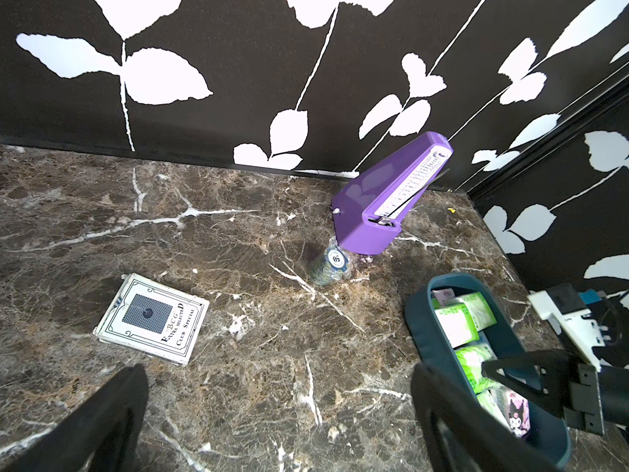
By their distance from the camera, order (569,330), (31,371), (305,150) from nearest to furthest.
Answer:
(31,371) → (569,330) → (305,150)

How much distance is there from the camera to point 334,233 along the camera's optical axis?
479mm

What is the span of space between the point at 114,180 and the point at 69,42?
147 millimetres

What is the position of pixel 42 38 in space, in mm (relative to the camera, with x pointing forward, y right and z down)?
(242, -287, -196)

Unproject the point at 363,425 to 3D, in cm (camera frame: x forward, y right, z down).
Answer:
(34.2, 5.8, 21.8)

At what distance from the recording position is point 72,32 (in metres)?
0.247

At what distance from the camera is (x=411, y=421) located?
0.377 m

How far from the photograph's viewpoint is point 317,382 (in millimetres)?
337

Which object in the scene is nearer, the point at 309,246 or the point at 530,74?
the point at 309,246

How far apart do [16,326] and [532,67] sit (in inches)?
31.51

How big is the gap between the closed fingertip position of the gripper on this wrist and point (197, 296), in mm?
234

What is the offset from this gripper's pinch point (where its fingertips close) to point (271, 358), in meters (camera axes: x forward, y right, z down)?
(0.226, -0.043, 0.092)

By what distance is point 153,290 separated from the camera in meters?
0.273

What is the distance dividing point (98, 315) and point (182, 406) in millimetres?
124

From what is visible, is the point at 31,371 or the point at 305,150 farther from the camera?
the point at 305,150

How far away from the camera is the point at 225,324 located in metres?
0.314

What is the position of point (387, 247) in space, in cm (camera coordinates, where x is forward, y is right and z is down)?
(53.1, 13.6, 1.9)

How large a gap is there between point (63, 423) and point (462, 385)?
415 millimetres

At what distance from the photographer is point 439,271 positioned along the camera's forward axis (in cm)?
57.2

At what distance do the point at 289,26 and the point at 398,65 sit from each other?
0.608 feet

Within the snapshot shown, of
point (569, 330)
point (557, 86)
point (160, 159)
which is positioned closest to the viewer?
point (569, 330)

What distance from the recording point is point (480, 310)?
18.21 inches

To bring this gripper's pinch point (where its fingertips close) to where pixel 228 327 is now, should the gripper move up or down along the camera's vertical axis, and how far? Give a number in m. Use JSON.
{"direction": "down", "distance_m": 0.056}

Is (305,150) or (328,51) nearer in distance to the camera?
(328,51)

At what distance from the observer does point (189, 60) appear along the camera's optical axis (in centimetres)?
31.0

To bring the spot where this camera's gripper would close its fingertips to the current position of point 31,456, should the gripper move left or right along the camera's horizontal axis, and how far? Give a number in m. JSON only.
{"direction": "left", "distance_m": 0.051}

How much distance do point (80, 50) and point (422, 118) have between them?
0.541 meters
